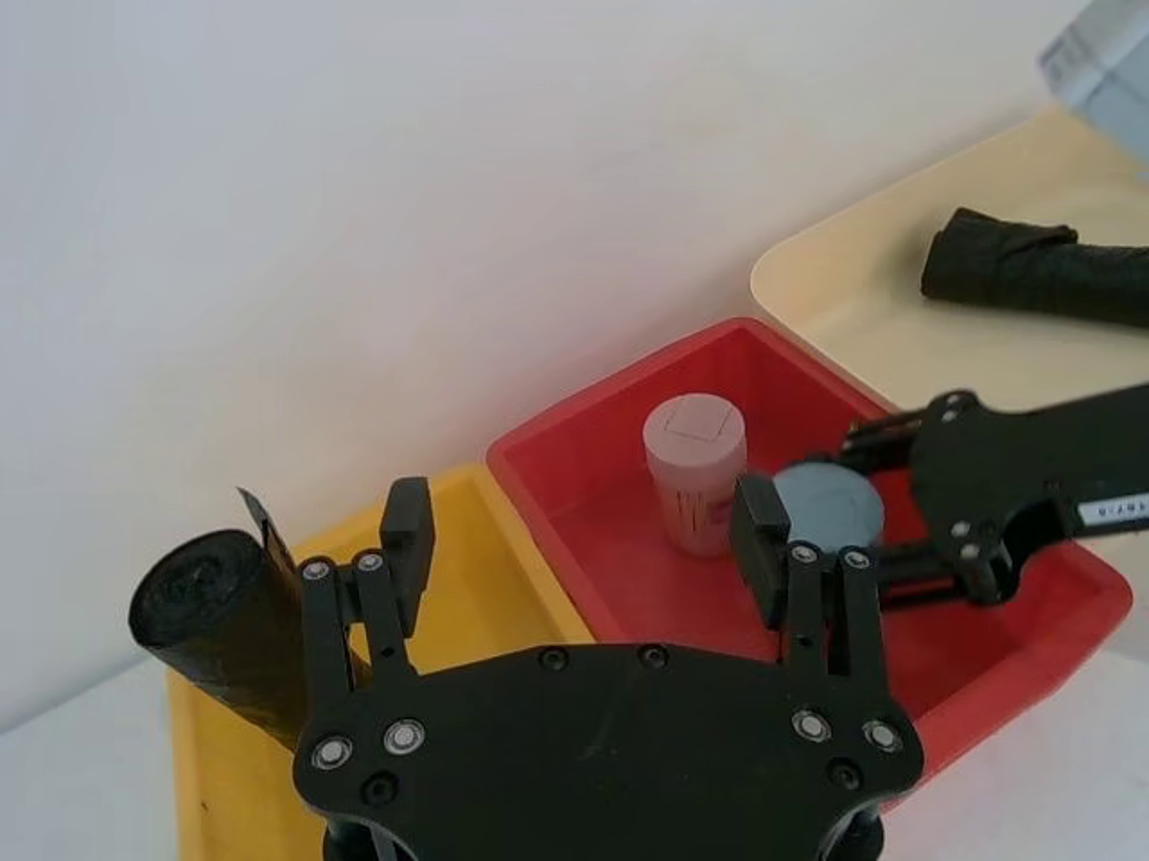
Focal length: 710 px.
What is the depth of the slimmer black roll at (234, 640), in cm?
23.2
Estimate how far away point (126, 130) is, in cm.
28.6
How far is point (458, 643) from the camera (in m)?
0.390
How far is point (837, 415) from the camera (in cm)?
37.2
